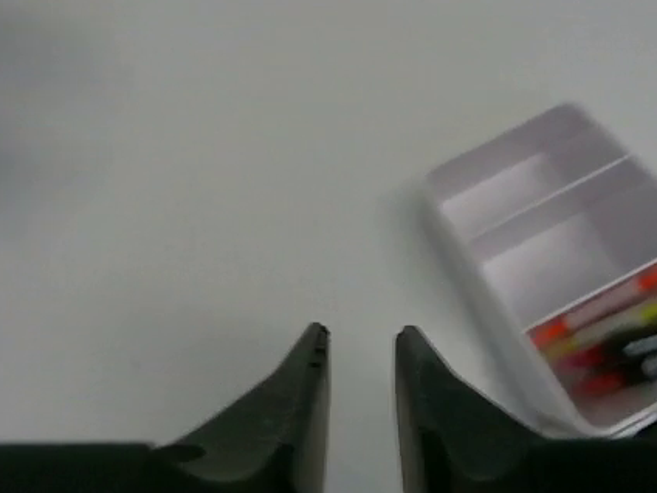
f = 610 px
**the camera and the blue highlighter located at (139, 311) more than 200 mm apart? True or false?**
I don't see a blue highlighter.

